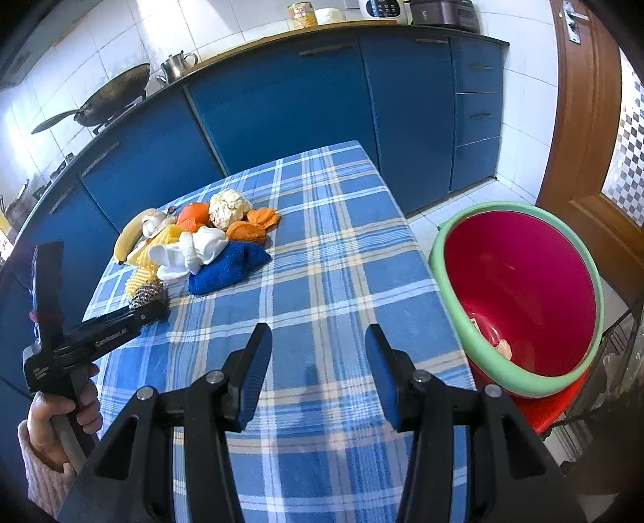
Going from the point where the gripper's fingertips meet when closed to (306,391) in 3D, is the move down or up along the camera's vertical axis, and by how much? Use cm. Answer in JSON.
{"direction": "down", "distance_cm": 5.4}

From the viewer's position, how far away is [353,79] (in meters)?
0.536

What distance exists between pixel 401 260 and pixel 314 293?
0.279 feet

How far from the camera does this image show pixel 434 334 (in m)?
0.167

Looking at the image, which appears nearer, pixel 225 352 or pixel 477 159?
pixel 225 352

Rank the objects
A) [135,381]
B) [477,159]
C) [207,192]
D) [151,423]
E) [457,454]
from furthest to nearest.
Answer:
1. [477,159]
2. [207,192]
3. [135,381]
4. [457,454]
5. [151,423]

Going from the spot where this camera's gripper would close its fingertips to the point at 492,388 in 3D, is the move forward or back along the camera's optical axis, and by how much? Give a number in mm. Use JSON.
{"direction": "back", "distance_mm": 66}

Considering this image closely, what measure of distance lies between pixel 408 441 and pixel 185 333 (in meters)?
0.224

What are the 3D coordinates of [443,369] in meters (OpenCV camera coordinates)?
(0.086, 0.073, 0.148)

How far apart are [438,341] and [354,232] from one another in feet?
0.458

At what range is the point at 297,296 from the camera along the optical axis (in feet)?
0.721

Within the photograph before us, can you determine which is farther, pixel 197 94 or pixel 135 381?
pixel 197 94

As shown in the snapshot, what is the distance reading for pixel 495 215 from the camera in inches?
10.50

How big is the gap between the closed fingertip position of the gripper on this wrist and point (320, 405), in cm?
6.5

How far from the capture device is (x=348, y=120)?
2.041 ft

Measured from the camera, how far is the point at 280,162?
42.1 cm

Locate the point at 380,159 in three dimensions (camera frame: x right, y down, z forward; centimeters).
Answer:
(19.9, -35.6, 75.5)

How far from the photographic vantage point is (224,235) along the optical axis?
0.232m

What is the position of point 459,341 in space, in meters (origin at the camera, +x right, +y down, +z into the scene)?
(0.104, 0.057, 0.158)

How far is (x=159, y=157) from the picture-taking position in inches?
19.34

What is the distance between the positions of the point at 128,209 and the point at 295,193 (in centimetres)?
55.0

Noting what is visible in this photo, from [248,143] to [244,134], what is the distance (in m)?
0.028

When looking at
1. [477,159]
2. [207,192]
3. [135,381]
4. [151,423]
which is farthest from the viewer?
[477,159]

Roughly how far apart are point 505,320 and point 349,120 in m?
0.642

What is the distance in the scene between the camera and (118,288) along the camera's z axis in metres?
0.313

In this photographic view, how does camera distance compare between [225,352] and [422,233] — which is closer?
[225,352]

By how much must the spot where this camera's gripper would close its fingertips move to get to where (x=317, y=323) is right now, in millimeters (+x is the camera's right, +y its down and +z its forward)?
(-4, 10, 68)
